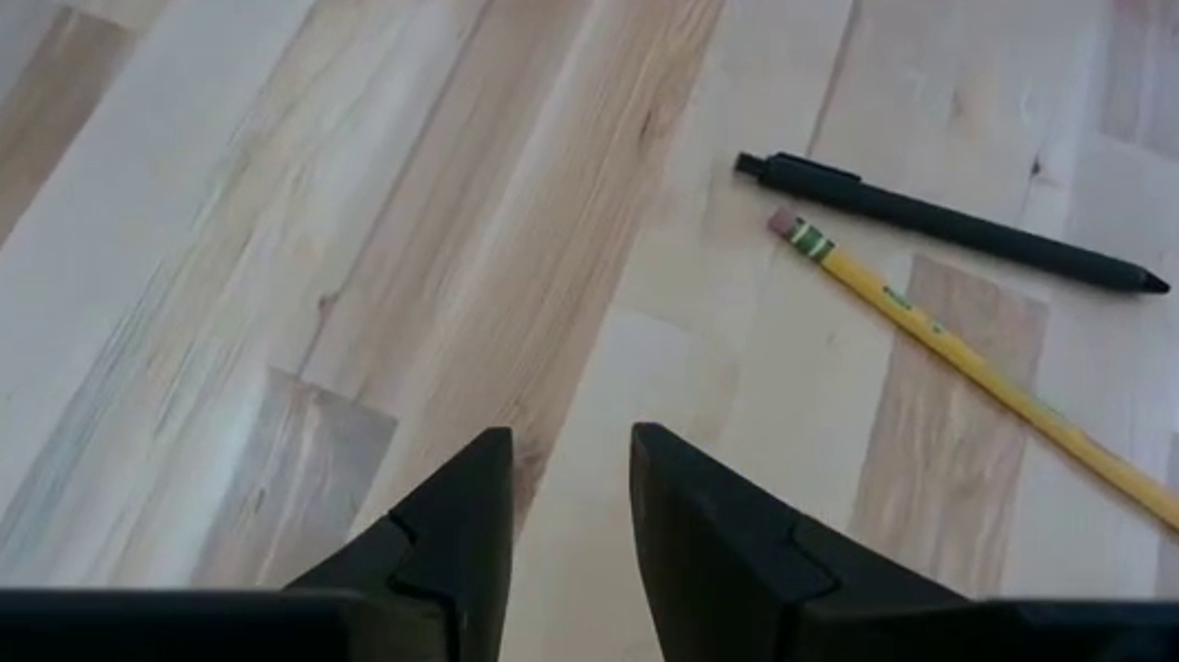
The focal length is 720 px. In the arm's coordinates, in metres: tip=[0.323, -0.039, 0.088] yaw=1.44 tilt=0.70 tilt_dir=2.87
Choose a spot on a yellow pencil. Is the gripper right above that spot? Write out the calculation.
Yellow pencil: at (993, 374)
Going straight down, the gripper lands at: (512, 520)
Offset right in the picture ≈ 0.149 m
Offset up in the picture ≈ 0.043 m
Picture right, in the arm's axes = (cos(yaw), sin(yaw)) = (cos(1.44), sin(1.44)) = (0.130, 0.991)
Picture up, in the arm's axes = (-sin(yaw), cos(yaw)) = (-0.991, 0.130)
Move = offset right · picture right + offset up · picture up = 0.149 · (0.130, 0.991) + 0.043 · (-0.991, 0.130) = (-0.023, 0.153) m
New position = tip + move = (0.323, -0.039) + (-0.023, 0.153) = (0.300, 0.114) m
Distance to move = √((-0.023)² + 0.153²) = 0.155 m
Lined up (within 0.02 m)? 0.155 ≥ 0.02, so no
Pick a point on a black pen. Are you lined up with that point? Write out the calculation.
Black pen: at (946, 221)
Going straight down, the gripper lands at: (512, 520)
Offset right in the picture ≈ 0.140 m
Offset up in the picture ≈ 0.092 m
Picture right, in the arm's axes = (cos(yaw), sin(yaw)) = (cos(1.44), sin(1.44)) = (0.130, 0.991)
Picture up, in the arm's axes = (-sin(yaw), cos(yaw)) = (-0.991, 0.130)
Move = offset right · picture right + offset up · picture up = 0.140 · (0.130, 0.991) + 0.092 · (-0.991, 0.130) = (-0.073, 0.151) m
New position = tip + move = (0.323, -0.039) + (-0.073, 0.151) = (0.250, 0.112) m
Distance to move = √((-0.073)² + 0.151²) = 0.168 m
Lined up (within 0.02 m)? 0.168 ≥ 0.02, so no
